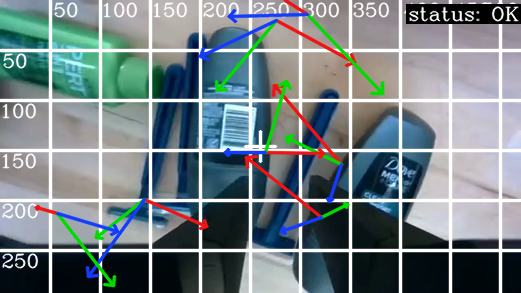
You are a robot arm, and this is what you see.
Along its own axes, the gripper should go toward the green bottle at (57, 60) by 11.4 centimetres left and 4.9 centimetres up.
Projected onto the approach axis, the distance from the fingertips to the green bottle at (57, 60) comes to 4.6 centimetres.
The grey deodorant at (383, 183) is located 5.6 centimetres from the end effector's fingertips.
